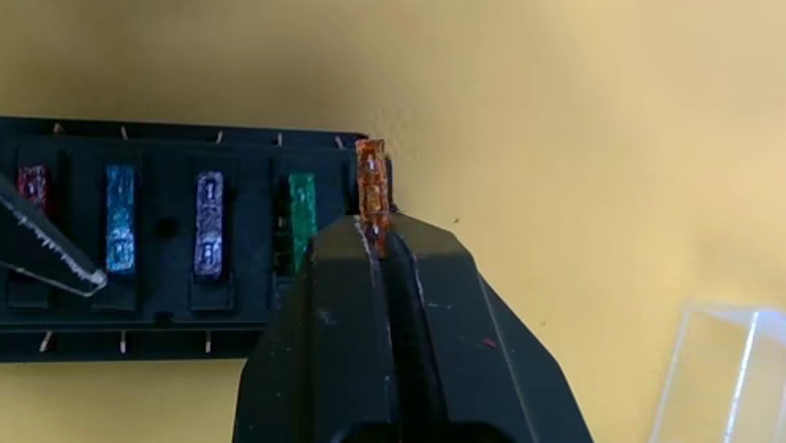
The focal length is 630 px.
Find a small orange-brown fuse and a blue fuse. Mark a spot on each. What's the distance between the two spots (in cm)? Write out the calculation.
Small orange-brown fuse: pixel (372, 170), depth ≈ 11.0 cm
Blue fuse: pixel (119, 173), depth ≈ 11.9 cm
Difference in the image plane ≈ 4.8 cm
Depth difference = 11.9 - 11.0 = 0.9 cm
Distance = sqrt(difference in the image plane^2 + depth difference^2) = sqrt(4.8^2 + 0.9^2) = 4.9 cm
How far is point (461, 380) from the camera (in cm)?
6.1
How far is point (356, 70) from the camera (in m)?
0.161
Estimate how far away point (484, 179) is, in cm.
16.5
